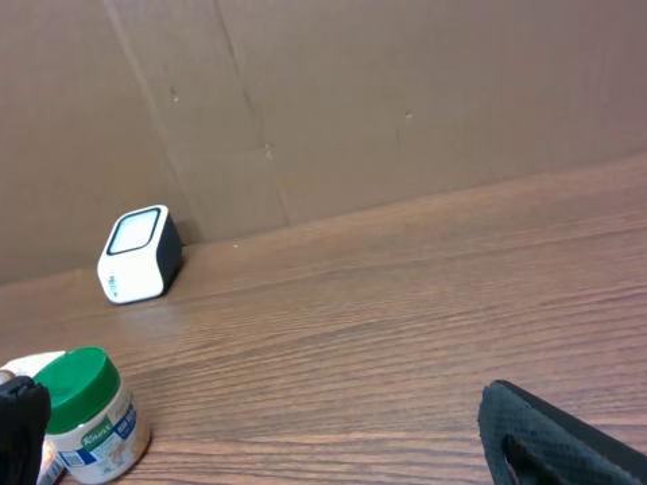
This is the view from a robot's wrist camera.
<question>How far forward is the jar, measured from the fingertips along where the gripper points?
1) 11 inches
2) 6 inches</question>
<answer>2) 6 inches</answer>
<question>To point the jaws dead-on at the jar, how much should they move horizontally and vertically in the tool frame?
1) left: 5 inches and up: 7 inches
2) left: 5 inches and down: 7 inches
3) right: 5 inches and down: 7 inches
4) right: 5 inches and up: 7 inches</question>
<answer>2) left: 5 inches and down: 7 inches</answer>
